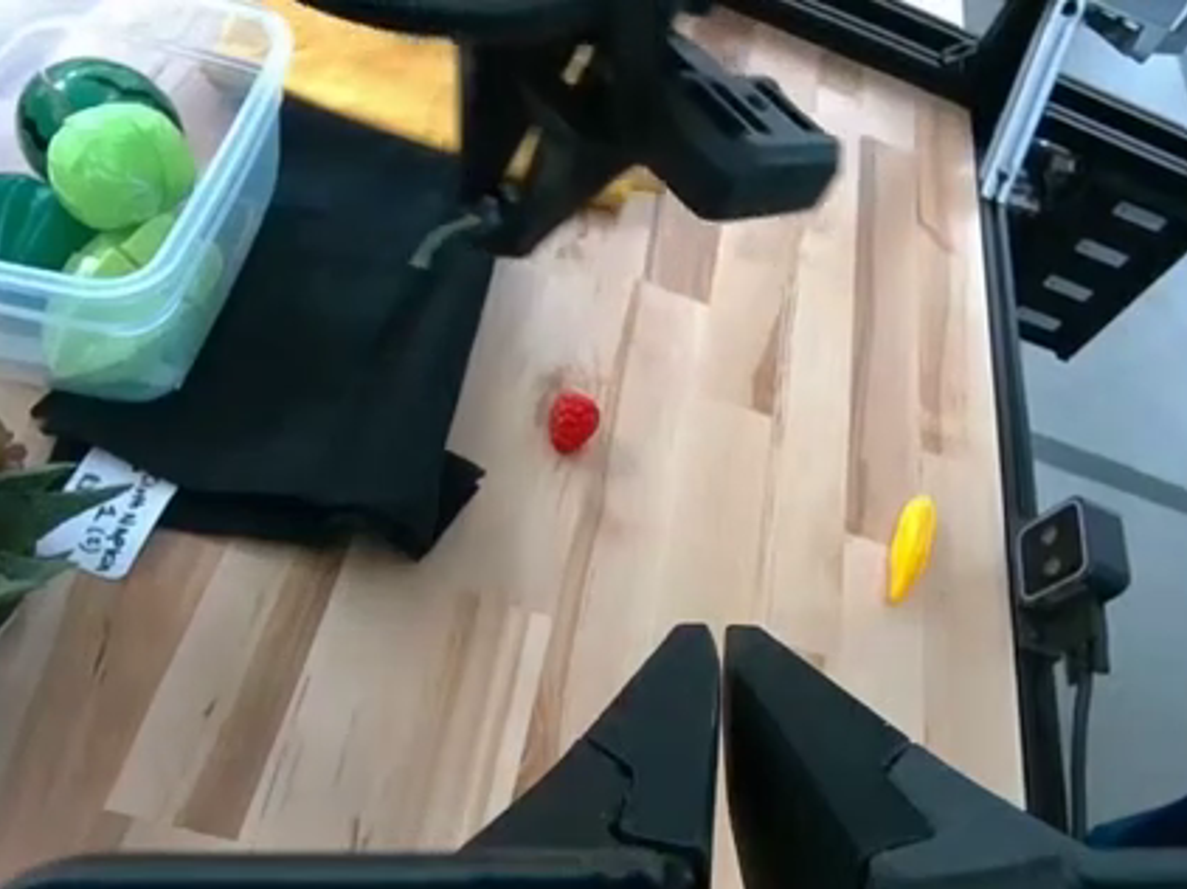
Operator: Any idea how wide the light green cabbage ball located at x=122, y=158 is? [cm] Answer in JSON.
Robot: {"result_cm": 5.1}
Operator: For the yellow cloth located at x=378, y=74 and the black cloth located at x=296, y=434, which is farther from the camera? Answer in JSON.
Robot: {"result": "yellow cloth"}
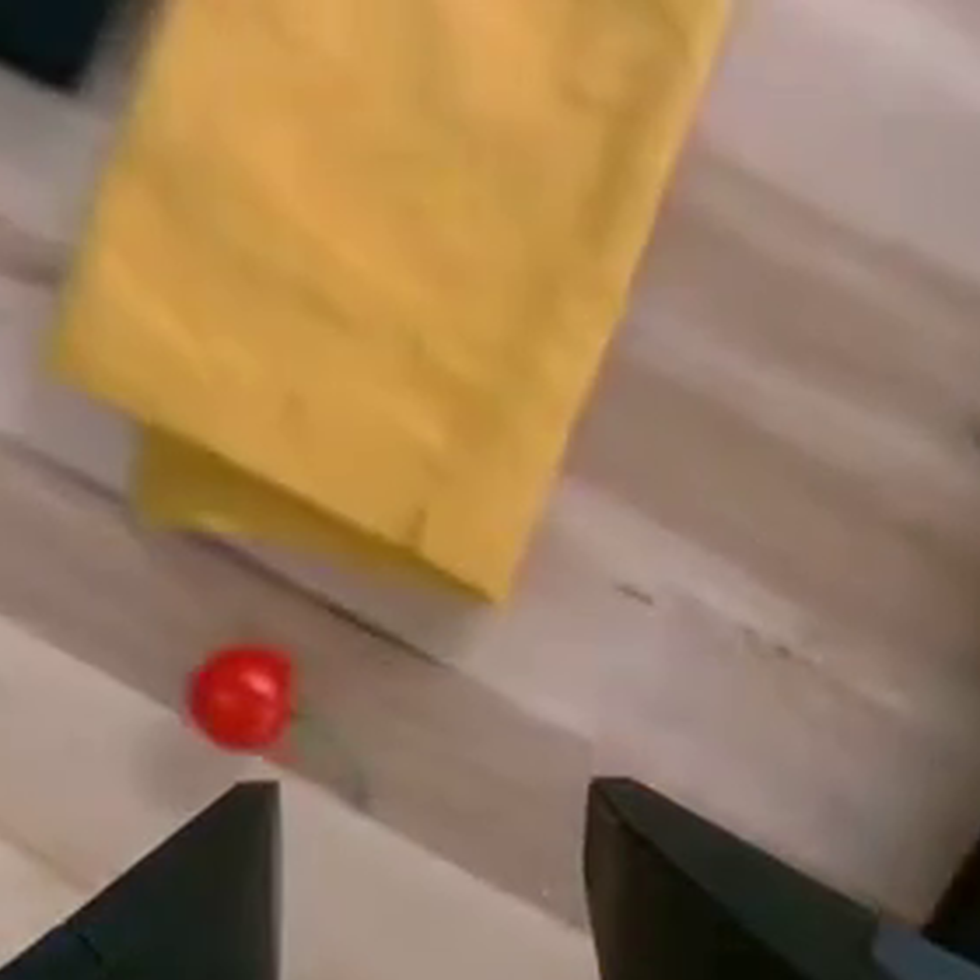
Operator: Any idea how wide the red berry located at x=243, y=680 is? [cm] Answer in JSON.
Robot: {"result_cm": 2.4}
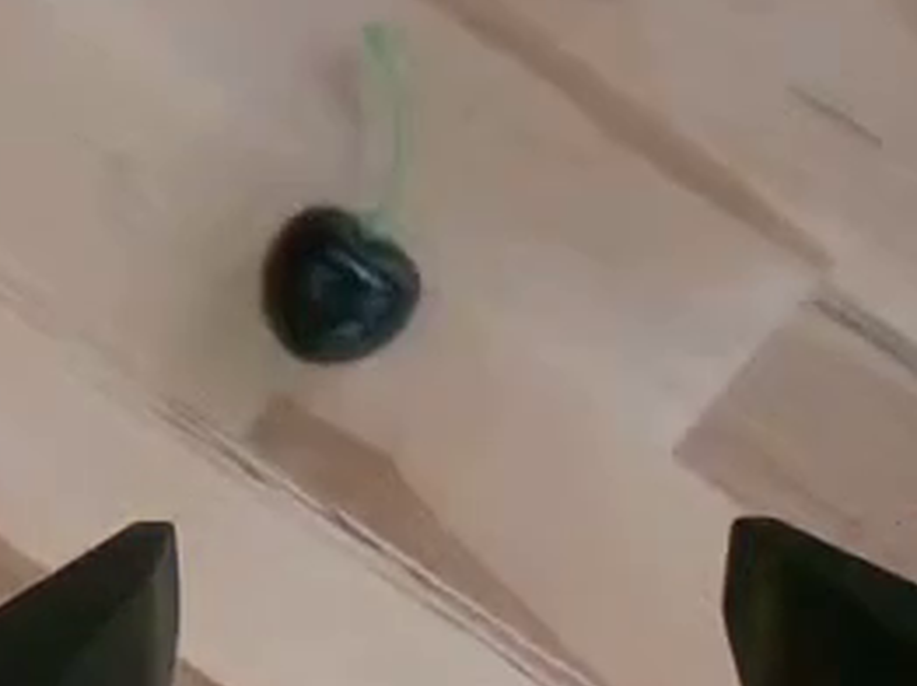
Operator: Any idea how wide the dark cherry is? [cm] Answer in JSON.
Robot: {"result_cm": 2.4}
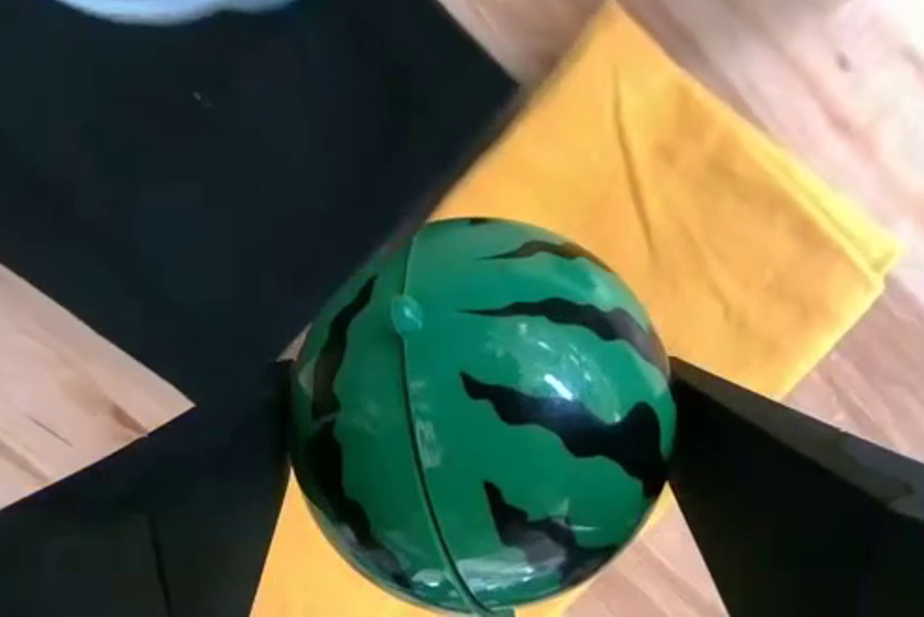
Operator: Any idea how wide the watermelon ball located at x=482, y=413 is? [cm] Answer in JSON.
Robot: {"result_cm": 5.6}
